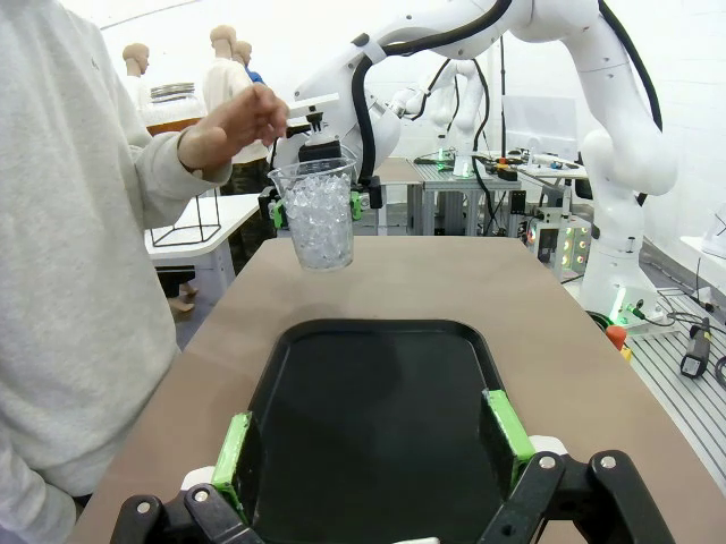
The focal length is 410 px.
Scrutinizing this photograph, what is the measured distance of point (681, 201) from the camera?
237.9 centimetres

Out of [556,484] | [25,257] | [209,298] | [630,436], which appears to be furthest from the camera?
[209,298]

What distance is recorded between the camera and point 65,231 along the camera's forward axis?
33.0 cm

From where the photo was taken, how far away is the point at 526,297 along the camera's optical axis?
2.107 feet

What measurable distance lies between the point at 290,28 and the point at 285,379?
3.663 meters

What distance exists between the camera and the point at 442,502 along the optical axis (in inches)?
11.95

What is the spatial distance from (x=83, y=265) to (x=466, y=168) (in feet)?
7.419

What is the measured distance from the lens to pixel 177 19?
314.5cm

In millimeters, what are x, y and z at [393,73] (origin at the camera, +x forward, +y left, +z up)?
(3410, -259, 1872)

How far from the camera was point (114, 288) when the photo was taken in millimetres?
404

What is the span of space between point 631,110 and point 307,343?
62.8cm

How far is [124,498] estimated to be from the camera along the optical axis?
29.3 centimetres

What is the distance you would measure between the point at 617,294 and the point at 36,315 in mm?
922

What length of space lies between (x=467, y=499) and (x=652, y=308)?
0.701 m

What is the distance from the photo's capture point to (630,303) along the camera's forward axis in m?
0.729

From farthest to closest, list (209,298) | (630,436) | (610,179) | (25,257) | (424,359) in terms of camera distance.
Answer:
(209,298) → (610,179) → (424,359) → (630,436) → (25,257)

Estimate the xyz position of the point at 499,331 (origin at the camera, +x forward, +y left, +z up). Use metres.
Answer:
(0.550, -0.188, -0.073)

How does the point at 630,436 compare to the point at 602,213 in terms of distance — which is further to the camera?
the point at 602,213

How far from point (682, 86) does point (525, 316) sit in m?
2.893

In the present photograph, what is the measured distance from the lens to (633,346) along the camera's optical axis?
67.9 centimetres

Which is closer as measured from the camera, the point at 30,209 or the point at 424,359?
the point at 30,209

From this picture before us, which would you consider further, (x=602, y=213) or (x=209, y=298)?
(x=209, y=298)

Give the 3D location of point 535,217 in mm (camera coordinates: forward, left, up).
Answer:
(2573, -1147, 418)
